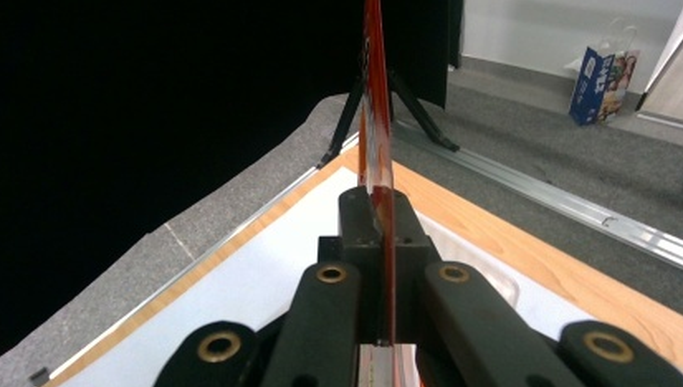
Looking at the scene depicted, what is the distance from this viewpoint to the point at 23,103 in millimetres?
822

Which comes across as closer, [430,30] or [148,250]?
[430,30]

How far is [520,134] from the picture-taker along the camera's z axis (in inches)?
55.09

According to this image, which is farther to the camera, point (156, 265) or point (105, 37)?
point (156, 265)

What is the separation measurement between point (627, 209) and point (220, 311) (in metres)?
1.24

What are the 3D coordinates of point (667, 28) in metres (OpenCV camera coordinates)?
(1.007, -0.509, 1.118)

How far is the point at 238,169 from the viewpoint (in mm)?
1387

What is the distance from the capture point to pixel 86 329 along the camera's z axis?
3.953 ft

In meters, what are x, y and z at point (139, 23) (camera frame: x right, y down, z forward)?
(-0.510, -0.429, 0.898)

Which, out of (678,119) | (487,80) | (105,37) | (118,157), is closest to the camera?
(105,37)

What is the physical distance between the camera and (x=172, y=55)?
99.2 centimetres

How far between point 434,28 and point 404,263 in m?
1.23

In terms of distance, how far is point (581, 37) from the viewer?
1302 mm

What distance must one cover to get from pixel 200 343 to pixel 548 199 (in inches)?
52.06

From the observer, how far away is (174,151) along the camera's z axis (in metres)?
1.15

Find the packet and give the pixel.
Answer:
(374, 96)

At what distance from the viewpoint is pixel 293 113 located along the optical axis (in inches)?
56.32

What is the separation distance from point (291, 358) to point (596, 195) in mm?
1380
